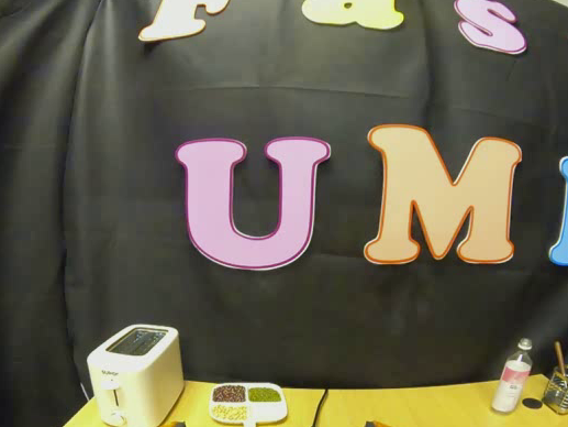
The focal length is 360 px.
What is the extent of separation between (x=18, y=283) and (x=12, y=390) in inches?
10.93

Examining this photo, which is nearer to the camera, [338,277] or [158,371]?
[158,371]

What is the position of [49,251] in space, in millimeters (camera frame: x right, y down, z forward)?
(-517, 71, 650)

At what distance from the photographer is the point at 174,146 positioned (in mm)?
686

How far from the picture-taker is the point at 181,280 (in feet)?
2.268

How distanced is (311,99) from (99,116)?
18.17 inches

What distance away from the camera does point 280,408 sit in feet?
1.907

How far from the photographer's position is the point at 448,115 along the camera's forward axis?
0.646 meters

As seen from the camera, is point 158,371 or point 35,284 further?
point 35,284

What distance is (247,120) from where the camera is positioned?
674 millimetres

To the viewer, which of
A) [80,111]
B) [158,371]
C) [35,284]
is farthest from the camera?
[80,111]

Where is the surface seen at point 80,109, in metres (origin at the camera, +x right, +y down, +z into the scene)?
(-0.462, -0.298, 0.690)

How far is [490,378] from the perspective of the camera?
0.668 m

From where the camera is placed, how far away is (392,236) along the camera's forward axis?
0.648 m

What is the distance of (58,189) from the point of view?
2.224 feet

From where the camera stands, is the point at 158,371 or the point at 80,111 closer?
the point at 158,371

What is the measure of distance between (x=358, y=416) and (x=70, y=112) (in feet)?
3.246

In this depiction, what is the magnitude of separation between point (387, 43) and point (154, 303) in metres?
0.810

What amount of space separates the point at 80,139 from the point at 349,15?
66.7 centimetres

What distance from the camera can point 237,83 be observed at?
67.4 centimetres

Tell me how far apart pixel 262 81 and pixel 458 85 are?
1.345 ft

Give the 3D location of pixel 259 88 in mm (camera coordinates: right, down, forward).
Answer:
(-47, -289, 671)

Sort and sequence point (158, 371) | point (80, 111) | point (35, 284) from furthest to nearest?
point (80, 111), point (35, 284), point (158, 371)
